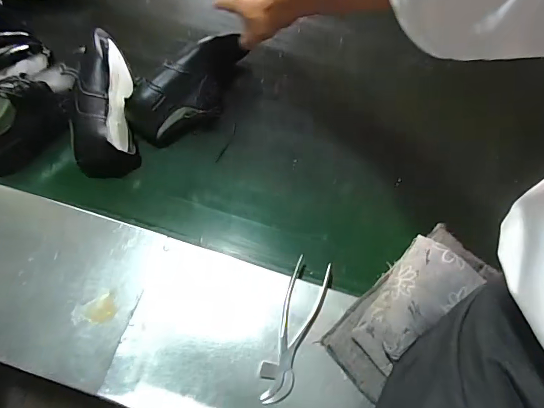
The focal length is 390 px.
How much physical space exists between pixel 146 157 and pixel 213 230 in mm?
181

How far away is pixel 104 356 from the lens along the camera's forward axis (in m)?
0.53

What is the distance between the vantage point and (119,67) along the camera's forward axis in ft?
2.30

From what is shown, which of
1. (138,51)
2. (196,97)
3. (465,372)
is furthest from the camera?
(138,51)

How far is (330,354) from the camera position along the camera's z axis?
524 millimetres

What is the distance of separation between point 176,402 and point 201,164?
36.4 centimetres

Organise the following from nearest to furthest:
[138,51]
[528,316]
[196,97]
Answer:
[528,316]
[196,97]
[138,51]

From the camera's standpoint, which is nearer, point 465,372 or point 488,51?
point 488,51

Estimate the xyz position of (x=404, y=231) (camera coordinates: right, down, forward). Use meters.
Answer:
(0.215, 0.044, 0.615)

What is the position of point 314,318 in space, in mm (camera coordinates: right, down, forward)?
(60, 160, 544)

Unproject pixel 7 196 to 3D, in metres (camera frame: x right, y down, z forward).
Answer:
(-0.410, -0.012, 0.627)

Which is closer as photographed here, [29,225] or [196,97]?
[29,225]

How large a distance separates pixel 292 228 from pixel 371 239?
0.425 ft

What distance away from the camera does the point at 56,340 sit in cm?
54.2

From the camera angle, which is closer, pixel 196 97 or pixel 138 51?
pixel 196 97

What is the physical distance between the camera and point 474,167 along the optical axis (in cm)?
58.7

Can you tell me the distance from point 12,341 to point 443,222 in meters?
0.64

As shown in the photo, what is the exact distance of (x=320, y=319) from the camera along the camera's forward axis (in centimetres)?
54.3

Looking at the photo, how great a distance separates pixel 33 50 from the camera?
71.4 centimetres

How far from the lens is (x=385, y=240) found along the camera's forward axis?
61.6 centimetres

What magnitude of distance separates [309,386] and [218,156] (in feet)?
1.28

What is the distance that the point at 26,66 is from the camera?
0.69 m

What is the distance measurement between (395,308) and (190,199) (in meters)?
0.37
